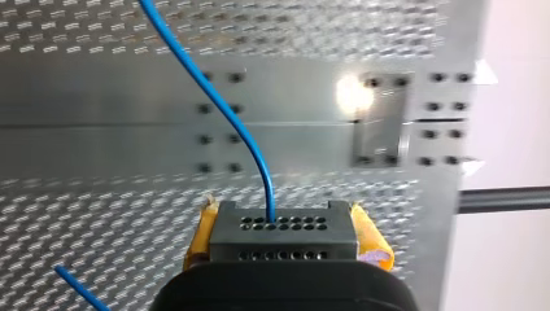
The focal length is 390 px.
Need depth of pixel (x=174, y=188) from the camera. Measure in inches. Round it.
Depth: 16 in.

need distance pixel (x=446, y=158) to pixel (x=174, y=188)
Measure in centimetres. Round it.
Somewhere around 30 cm.

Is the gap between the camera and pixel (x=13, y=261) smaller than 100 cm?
yes

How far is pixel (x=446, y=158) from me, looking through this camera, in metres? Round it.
That's 0.44 m.

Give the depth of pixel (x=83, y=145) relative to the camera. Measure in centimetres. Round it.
Somewhere near 38 cm.

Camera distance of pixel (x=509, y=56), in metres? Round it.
Roughly 0.45 m.

